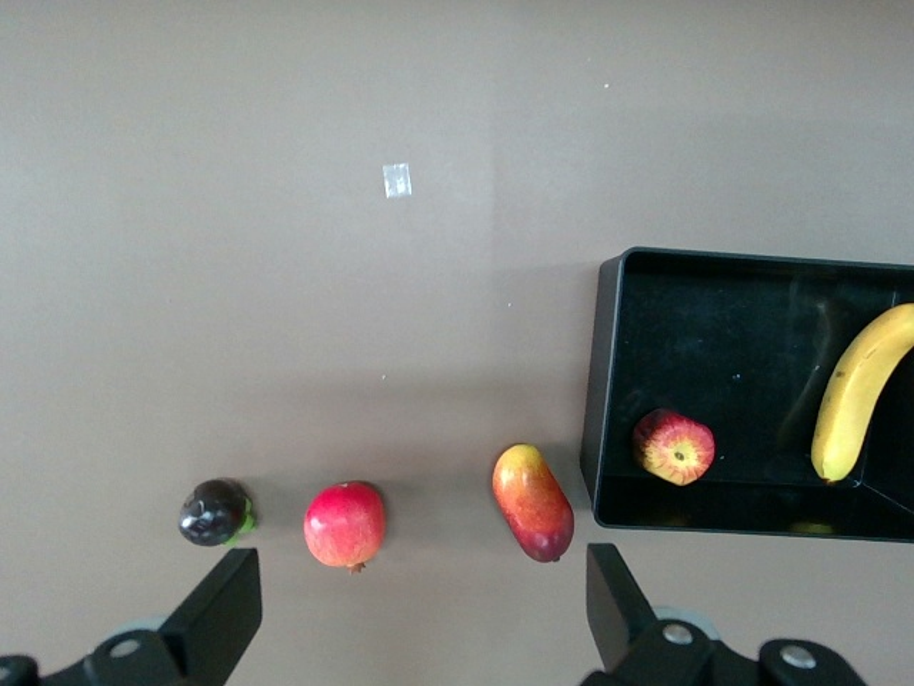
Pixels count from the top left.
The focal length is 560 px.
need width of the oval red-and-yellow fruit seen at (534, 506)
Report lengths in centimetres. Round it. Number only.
6
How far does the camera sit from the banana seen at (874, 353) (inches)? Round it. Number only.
21
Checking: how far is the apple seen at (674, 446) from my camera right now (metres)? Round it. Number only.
0.51
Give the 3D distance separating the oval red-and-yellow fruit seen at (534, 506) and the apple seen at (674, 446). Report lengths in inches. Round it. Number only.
6
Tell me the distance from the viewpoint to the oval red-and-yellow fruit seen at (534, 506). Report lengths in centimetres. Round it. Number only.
53
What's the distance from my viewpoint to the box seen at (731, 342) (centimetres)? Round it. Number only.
56
